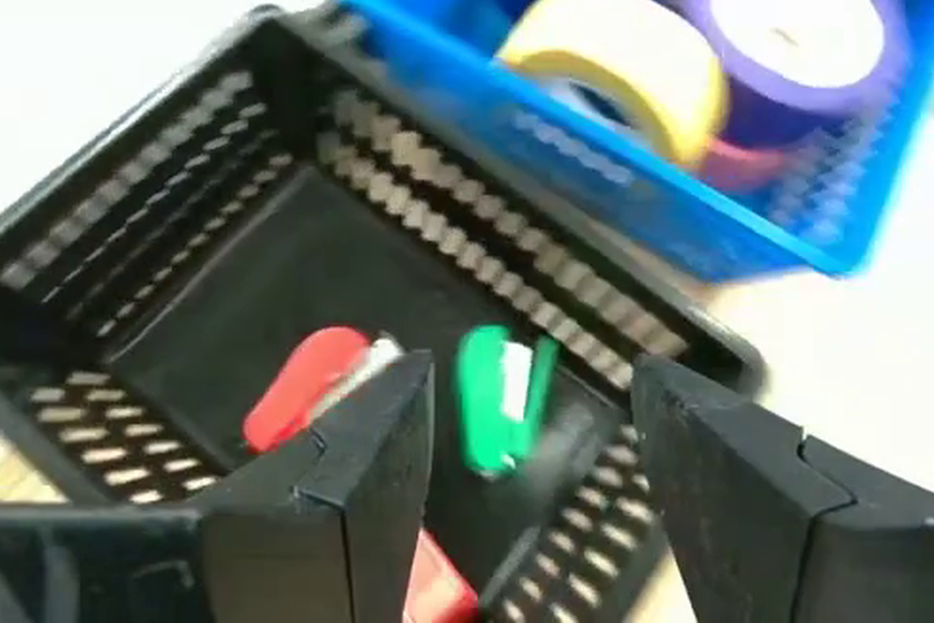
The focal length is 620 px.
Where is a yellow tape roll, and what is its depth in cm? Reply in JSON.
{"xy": [598, 39], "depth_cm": 15.0}
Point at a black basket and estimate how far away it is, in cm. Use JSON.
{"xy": [275, 211], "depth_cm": 18.9}
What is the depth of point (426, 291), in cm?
18.7
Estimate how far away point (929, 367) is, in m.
0.20
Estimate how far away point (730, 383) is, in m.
0.14
